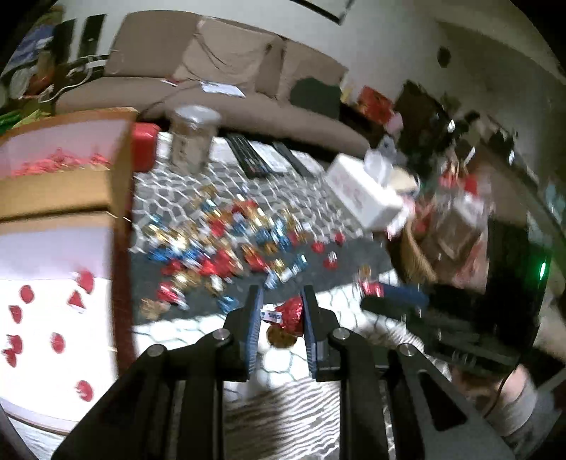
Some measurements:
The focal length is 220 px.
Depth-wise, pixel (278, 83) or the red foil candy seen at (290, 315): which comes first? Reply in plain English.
Of the red foil candy seen at (290, 315) and pixel (278, 83), the one nearer the lens is the red foil candy seen at (290, 315).
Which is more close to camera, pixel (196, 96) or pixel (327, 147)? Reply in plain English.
Of pixel (327, 147) and pixel (196, 96), the one nearer the lens is pixel (196, 96).
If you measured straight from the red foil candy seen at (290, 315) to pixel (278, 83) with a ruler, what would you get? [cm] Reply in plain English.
distance from the red foil candy seen at (290, 315) to pixel (278, 83) is roughly 156.8 cm
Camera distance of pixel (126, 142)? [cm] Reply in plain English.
Pixel (126, 142) appears at a camera distance of 17.6 cm.
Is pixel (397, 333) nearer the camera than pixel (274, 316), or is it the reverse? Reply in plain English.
Weighing pixel (397, 333) against pixel (274, 316) for camera distance, the nearer is pixel (274, 316).
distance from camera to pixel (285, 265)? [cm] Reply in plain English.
The camera is separated from pixel (285, 265) by 29.9 cm.
